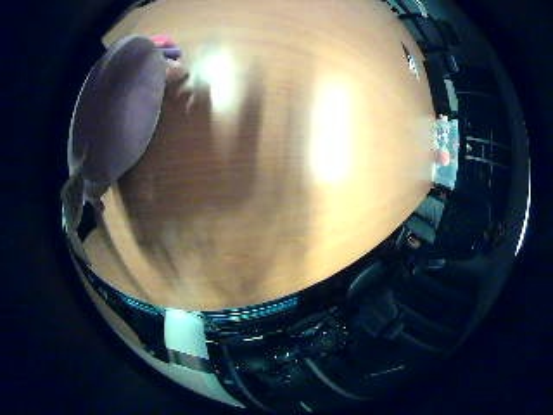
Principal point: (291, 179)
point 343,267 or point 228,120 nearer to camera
Point 228,120

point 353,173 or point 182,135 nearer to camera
Point 182,135

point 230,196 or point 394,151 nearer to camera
Point 230,196

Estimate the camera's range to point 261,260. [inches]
6.0 inches

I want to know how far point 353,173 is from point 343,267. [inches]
8.8 inches

